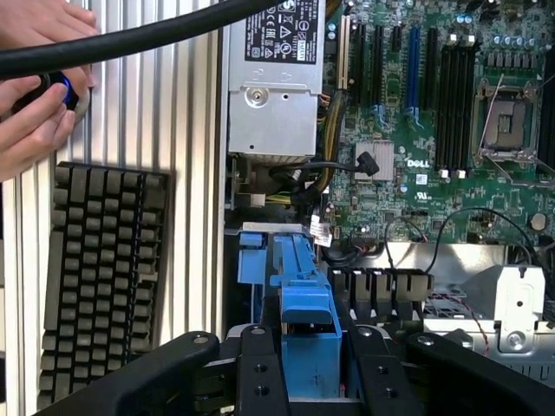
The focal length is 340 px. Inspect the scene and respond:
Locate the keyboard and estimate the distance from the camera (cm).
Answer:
(105, 260), 38.0 cm

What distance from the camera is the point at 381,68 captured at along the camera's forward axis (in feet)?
1.259

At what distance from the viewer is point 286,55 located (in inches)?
9.43

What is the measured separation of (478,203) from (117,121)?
44.2 centimetres

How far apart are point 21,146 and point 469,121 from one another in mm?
501

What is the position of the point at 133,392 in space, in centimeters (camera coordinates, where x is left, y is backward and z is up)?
(3.3, -7.8, -4.2)

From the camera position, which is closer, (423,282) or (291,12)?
(291,12)

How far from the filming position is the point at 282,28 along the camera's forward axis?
23.8 centimetres

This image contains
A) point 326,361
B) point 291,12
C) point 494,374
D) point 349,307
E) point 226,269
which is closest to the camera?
point 494,374

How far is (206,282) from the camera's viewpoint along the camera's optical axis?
41.4cm

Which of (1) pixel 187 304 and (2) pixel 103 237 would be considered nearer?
(2) pixel 103 237

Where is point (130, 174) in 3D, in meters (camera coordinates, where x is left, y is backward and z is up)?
(0.162, -0.375, 0.041)

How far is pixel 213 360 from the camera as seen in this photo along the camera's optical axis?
0.099 meters

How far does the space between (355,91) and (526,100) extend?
8.10 inches

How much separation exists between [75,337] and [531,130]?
586 mm

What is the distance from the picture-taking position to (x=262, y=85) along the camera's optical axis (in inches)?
9.46

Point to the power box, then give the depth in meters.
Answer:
(271, 113), 0.243 meters

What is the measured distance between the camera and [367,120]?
39.3 centimetres

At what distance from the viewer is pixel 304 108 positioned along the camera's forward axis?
0.244 m
